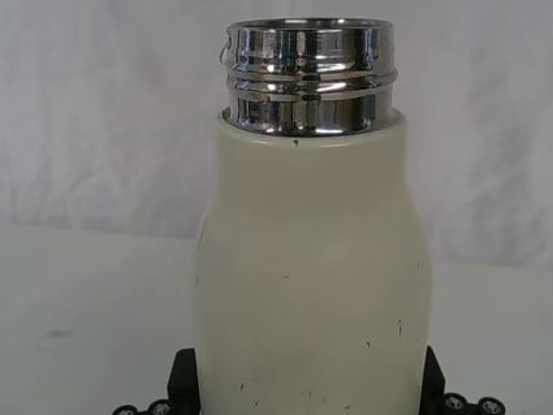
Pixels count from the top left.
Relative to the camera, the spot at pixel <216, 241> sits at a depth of 0.139m.
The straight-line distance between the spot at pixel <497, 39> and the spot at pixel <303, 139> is 0.394m.
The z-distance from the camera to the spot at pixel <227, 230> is 0.136m.
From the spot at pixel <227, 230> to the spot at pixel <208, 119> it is 0.403m.
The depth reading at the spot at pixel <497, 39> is 0.441m.
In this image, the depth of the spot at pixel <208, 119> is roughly 0.523m.
